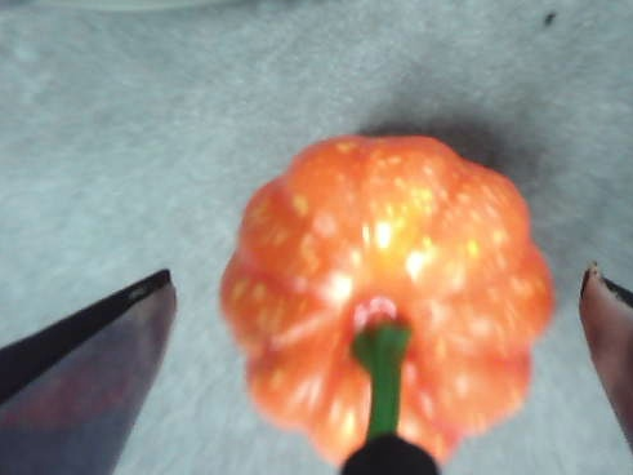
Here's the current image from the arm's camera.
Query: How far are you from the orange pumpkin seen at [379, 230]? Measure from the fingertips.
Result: 0.6 inches.
